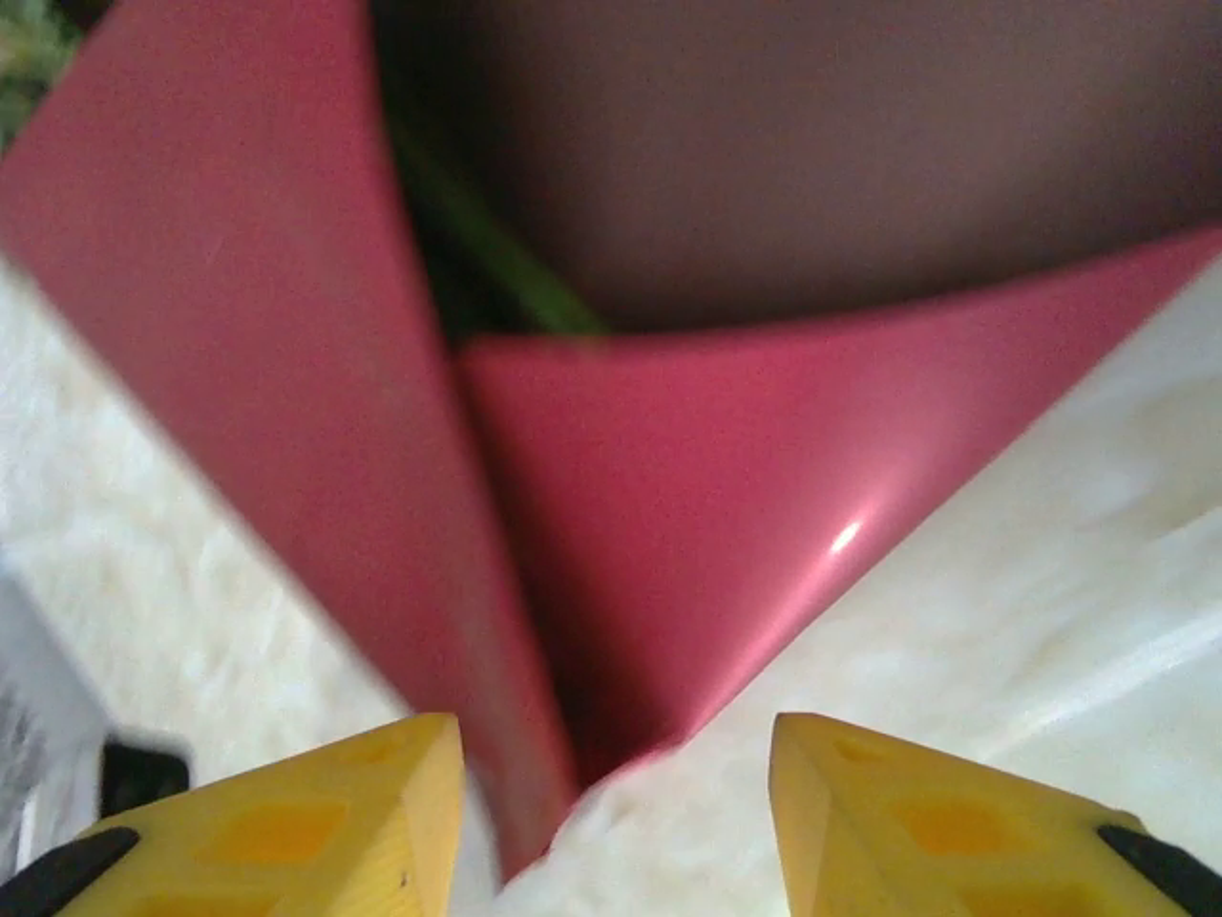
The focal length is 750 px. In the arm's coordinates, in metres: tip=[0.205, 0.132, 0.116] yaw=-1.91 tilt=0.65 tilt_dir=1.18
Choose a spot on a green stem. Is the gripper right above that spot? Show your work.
Green stem: at (480, 258)
Spot straight below the gripper: (874, 488)
Gap right in the image ≈ -0.129 m
Gap up in the image ≈ 0.036 m
Image right, in the arm's axes = (cos(yaw), sin(yaw)) = (cos(-1.91), sin(-1.91)) = (-0.333, -0.943)
Image up, in the arm's axes = (-sin(yaw), cos(yaw)) = (0.943, -0.333)
Move = gap right * image right + gap up * image up = -0.129 * (-0.333, -0.943) + 0.036 * (0.943, -0.333) = (0.077, 0.110) m
New position = tip + move = (0.205, 0.132) + (0.077, 0.110) = (0.282, 0.242) m
Distance to move = sqrt(0.077^2 + 0.110^2) = 0.134 m
Lined up (within 0.02 m)? 0.134 >= 0.02, so no
